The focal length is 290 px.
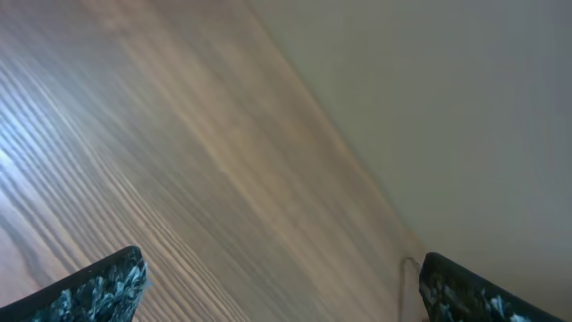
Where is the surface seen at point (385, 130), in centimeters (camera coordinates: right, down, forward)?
(24.3, -7.8, 71.1)

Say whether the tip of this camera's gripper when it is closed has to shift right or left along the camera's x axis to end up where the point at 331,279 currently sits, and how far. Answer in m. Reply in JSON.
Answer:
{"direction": "right", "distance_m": 0.080}

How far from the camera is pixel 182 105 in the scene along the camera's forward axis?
440mm

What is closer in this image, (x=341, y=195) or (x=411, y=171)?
(x=341, y=195)

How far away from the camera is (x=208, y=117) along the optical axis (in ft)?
1.53

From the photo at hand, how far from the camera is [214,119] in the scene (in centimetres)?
47.2

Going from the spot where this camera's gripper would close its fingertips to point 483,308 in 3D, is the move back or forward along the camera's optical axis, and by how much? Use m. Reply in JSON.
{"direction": "back", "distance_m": 0.029}

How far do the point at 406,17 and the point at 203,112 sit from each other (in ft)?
1.44

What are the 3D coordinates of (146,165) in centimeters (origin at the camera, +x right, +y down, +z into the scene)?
(-17.7, 0.4, 36.4)

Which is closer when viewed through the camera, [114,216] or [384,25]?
[114,216]

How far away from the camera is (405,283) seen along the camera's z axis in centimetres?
68.2

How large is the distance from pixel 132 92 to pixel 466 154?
26.78 inches

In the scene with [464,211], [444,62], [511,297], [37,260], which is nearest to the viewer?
[511,297]

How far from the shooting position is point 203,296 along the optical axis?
349mm

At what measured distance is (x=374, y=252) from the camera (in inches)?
25.23

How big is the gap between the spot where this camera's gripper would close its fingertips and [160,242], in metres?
0.29

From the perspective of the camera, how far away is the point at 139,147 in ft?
1.21

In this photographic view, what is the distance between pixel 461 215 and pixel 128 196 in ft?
2.48

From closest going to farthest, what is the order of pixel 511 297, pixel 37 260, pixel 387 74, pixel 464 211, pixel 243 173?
pixel 511 297 → pixel 37 260 → pixel 243 173 → pixel 387 74 → pixel 464 211

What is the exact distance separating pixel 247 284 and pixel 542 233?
71.3 cm

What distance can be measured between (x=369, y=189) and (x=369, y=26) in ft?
1.26

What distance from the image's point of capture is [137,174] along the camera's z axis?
35.1 centimetres

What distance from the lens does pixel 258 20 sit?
0.70 meters

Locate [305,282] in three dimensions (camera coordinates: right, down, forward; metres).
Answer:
(0.030, 0.196, 0.470)

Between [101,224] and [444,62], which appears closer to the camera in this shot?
[101,224]

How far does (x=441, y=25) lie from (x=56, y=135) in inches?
25.33

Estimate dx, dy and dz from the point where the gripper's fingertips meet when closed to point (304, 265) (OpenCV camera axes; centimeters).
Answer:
(3.0, 13.9, 38.8)
